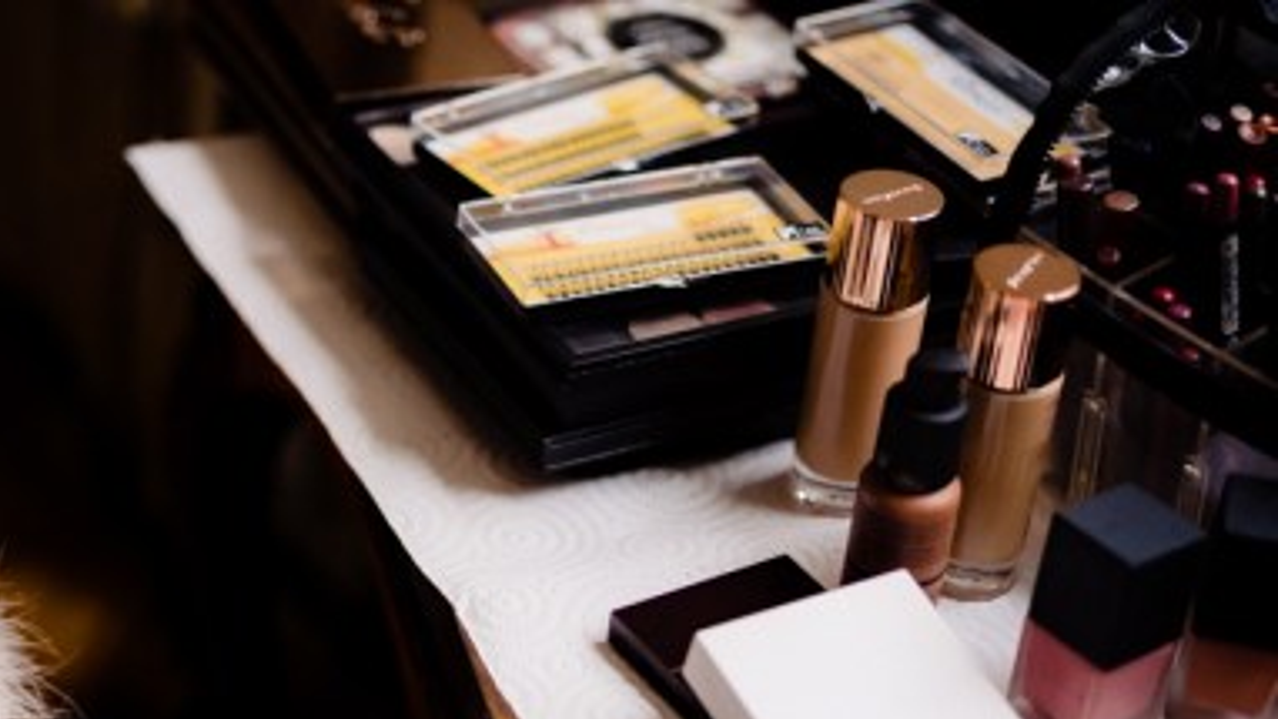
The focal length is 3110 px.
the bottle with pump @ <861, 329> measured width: 0.033 metres
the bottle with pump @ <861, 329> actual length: 0.112 metres
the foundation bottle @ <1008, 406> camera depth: 0.977 metres
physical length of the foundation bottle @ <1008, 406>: 0.111 metres
